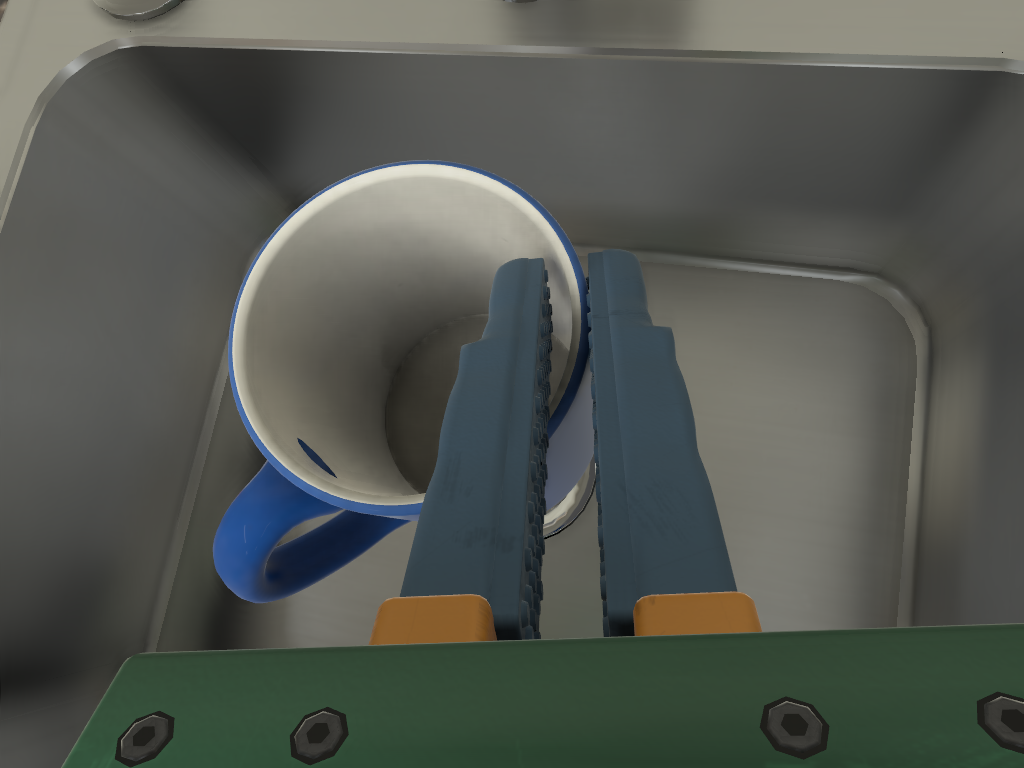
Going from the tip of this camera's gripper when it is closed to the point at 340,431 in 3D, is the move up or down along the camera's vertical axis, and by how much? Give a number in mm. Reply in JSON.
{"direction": "down", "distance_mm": 35}

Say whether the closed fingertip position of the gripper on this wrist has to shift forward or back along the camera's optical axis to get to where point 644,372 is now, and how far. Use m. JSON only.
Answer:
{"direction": "back", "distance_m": 0.051}

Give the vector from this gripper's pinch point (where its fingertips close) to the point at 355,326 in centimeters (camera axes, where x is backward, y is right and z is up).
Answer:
(-4.3, -5.8, -0.5)

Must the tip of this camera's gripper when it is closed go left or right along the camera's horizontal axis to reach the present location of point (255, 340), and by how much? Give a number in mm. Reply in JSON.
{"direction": "left", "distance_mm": 71}

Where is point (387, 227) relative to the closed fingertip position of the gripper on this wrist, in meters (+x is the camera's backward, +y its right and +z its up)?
(-0.017, -0.045, 0.018)

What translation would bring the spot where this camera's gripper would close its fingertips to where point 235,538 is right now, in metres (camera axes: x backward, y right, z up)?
(0.007, -0.074, -0.056)

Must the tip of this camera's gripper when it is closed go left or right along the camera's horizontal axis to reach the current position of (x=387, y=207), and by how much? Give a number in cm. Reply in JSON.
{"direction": "left", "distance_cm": 4.3}

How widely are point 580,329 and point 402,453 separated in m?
0.111

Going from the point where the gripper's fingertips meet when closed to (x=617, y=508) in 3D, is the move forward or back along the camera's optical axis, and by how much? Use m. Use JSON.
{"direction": "back", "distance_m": 0.075}

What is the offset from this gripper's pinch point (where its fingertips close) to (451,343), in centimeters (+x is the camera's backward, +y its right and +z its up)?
(-8.0, -3.4, -0.8)

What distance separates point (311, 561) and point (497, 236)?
101 mm

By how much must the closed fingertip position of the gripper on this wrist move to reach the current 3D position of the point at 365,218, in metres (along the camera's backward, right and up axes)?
(-0.010, -0.049, 0.018)

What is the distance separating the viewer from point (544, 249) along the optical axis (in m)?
0.165

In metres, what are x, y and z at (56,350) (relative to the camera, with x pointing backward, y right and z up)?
(-0.375, -0.236, 0.017)

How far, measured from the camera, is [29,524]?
0.372 meters

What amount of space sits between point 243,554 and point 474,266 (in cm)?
9.9

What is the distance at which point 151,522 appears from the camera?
451 millimetres

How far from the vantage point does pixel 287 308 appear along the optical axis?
0.578ft

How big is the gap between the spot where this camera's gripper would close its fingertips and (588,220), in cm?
27.2

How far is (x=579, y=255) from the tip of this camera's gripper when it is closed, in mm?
301
